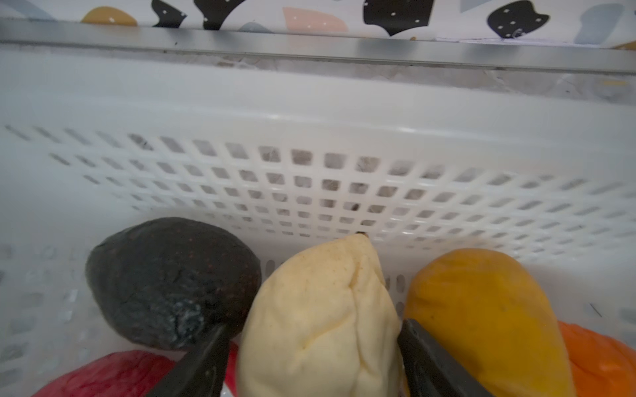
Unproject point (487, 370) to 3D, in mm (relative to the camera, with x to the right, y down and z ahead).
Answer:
(65, 57, 83)

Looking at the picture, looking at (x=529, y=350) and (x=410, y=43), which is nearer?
(x=529, y=350)

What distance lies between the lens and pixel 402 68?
0.20 metres

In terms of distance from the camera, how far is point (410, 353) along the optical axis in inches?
3.35

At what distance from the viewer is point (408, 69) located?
0.20m

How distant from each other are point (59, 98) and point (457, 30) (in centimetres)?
29.0

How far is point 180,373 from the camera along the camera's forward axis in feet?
0.22

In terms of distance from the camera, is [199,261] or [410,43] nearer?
[199,261]

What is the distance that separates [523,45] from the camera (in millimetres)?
218

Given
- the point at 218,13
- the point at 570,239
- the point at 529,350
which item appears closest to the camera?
the point at 529,350

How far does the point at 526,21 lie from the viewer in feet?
0.66

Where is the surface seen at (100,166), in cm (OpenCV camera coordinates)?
(-9.6, -1.8, 10.0)

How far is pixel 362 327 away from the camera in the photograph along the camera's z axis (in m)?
0.08

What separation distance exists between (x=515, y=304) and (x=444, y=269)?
0.03 meters

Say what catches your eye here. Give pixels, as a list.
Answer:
- white perforated basket (310,113)

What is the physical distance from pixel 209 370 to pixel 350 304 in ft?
0.17

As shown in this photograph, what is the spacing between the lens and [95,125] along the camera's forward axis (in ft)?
0.28

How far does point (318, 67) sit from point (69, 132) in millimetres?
171
